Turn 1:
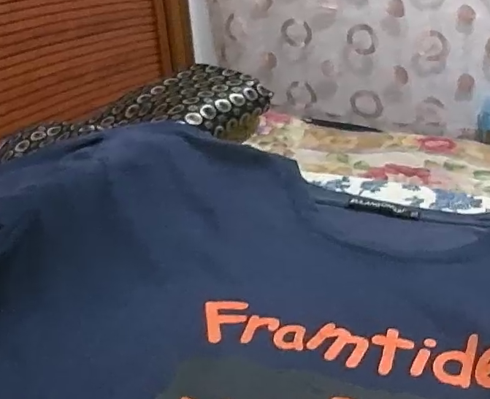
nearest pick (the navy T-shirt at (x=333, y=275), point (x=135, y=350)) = point (x=135, y=350)
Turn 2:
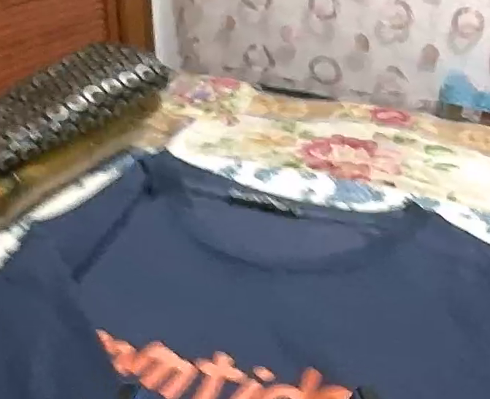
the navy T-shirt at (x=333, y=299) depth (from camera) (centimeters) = 24
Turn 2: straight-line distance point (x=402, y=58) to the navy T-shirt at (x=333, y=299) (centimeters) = 197
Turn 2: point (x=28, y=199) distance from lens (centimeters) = 36
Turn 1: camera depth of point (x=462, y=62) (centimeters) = 186
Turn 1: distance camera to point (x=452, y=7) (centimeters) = 178
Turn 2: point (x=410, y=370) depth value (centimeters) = 20
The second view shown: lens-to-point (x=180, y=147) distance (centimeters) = 114
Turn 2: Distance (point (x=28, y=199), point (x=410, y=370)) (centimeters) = 32
